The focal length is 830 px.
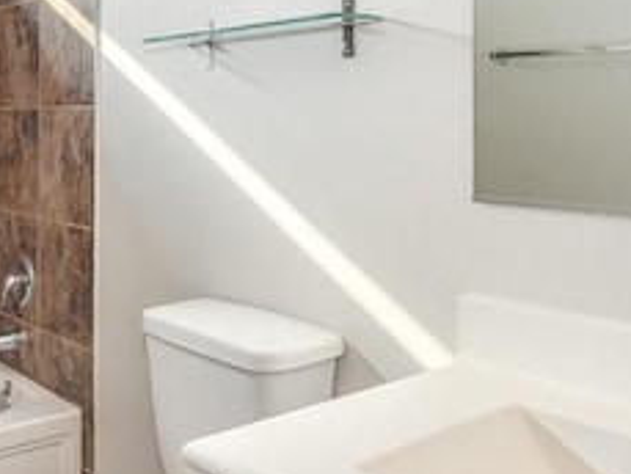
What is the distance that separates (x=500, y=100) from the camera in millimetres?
1347

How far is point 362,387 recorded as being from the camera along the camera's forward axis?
5.26 feet

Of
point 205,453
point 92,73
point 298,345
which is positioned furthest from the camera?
point 92,73

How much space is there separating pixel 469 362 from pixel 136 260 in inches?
41.7

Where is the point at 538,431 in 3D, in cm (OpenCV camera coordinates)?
(29, 25, 120)

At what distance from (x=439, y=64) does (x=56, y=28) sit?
1456mm

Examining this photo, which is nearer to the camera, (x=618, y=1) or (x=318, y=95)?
(x=618, y=1)

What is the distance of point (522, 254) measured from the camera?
1361 mm

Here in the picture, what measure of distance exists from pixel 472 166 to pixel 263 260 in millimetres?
575

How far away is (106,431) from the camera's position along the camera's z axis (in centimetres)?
240

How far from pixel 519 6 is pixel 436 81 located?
18 centimetres

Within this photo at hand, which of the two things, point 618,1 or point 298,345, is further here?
point 298,345

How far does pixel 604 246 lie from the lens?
50.1 inches

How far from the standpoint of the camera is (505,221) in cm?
138

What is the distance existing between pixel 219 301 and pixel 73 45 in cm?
98

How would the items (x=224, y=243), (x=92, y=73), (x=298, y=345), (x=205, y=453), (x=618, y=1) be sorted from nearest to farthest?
1. (x=205, y=453)
2. (x=618, y=1)
3. (x=298, y=345)
4. (x=224, y=243)
5. (x=92, y=73)

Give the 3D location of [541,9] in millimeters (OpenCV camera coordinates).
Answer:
(342, -356, 1294)

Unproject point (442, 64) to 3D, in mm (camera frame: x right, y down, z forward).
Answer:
(209, -296, 1410)

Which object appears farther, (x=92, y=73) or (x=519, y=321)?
(x=92, y=73)

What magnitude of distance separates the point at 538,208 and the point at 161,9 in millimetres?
1124

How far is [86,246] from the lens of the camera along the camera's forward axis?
2.35 meters

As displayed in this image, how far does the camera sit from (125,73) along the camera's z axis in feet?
7.06

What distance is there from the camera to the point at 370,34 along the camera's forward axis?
1511 millimetres
